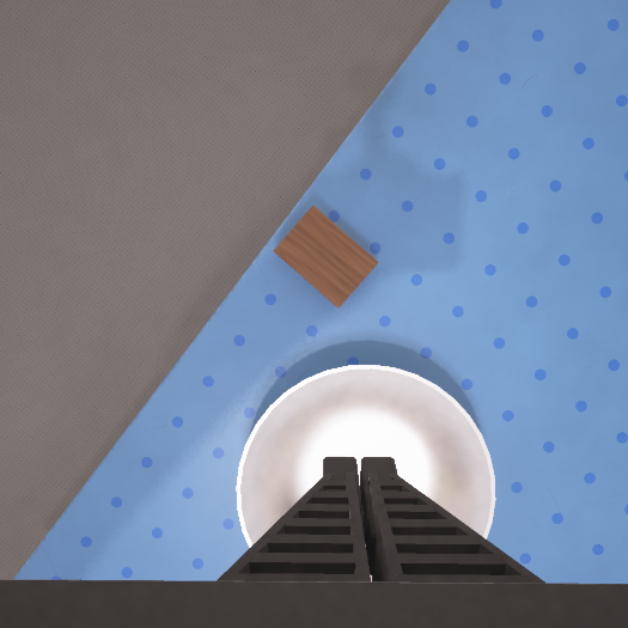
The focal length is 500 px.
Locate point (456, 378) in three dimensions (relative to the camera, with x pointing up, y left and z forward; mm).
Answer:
(-54, -118, 411)

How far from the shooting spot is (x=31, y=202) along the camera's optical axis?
1.189 m

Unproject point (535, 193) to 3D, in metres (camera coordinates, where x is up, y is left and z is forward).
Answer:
(0.099, -0.181, 0.405)

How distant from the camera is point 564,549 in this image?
41.2 cm

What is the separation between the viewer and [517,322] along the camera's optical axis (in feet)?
1.340

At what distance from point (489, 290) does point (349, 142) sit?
167mm

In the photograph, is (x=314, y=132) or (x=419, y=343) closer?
(x=419, y=343)

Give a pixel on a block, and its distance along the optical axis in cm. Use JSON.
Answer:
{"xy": [325, 256], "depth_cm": 38.6}

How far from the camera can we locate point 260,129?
117.3 cm

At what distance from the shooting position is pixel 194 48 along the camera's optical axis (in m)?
1.172

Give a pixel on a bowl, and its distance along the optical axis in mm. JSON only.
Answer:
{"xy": [359, 430], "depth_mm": 409}

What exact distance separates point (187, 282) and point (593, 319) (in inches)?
37.23

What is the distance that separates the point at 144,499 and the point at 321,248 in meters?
0.257

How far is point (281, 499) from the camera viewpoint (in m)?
0.403

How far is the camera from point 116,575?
0.421 m

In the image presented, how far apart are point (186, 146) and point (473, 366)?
38.73 inches

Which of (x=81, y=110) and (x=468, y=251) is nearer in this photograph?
(x=468, y=251)

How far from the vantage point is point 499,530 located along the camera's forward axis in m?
0.413
